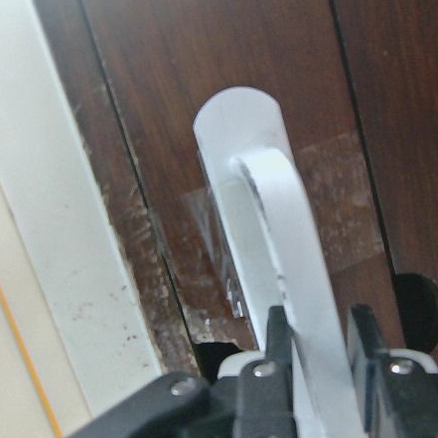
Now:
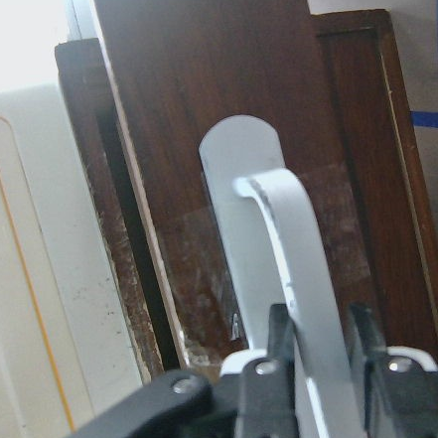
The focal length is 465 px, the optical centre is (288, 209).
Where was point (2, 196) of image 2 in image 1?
out of view
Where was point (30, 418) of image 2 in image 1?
out of view
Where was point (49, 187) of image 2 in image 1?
[19, 146]
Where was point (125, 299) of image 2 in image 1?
[151, 319]
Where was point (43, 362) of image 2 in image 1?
[34, 412]
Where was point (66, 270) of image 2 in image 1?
[57, 277]
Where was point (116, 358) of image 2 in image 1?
hidden
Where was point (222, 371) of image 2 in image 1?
moved
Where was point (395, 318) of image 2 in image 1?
out of view
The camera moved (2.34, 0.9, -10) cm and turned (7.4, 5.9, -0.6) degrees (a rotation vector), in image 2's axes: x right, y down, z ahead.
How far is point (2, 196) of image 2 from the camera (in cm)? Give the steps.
Same point in image 1: out of view, so can't triangulate
Depth ~ 23.1 cm
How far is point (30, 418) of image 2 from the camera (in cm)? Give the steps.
Same point in image 1: out of view, so can't triangulate
Depth ~ 23.5 cm
